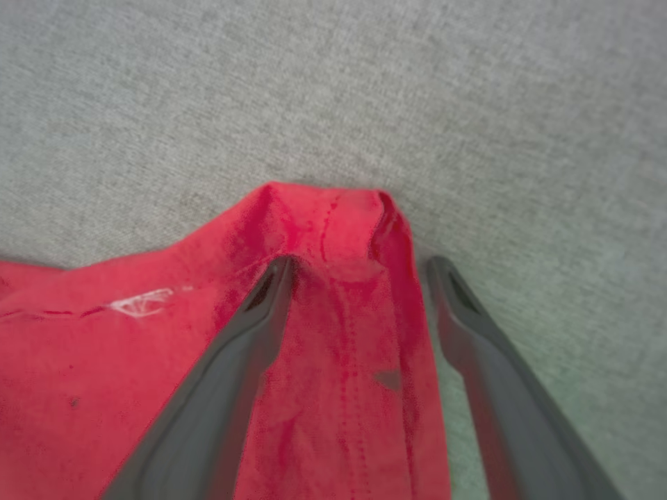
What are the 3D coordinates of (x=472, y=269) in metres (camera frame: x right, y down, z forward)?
(0.039, 0.005, 0.093)

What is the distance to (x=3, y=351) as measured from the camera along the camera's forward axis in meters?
0.120

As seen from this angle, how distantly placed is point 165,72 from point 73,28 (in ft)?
0.129

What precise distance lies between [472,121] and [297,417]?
0.100 metres

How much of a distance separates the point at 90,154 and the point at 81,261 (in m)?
0.036

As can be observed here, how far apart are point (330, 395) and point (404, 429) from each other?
0.024 metres

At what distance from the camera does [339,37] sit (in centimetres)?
9.6

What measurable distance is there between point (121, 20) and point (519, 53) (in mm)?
122

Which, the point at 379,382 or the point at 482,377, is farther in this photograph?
the point at 379,382

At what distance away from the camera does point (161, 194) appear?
0.109 m

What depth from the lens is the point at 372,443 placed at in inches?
3.87

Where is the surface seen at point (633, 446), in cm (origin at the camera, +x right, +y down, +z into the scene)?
(8.7, 5.7, 8.9)

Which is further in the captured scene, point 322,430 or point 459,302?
point 322,430

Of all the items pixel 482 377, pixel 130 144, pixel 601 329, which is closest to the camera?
pixel 482 377

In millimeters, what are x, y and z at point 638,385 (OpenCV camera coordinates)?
(85, 38, 87)

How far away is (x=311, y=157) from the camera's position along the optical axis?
0.325ft

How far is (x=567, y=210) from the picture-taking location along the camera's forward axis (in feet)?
0.286

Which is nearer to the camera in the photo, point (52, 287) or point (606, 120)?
point (606, 120)

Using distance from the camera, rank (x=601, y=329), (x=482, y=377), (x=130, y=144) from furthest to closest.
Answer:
(x=130, y=144) → (x=601, y=329) → (x=482, y=377)

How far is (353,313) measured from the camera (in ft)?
0.319

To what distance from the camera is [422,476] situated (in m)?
0.097

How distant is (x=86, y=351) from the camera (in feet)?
0.379

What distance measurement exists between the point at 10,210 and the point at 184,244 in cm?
7.3
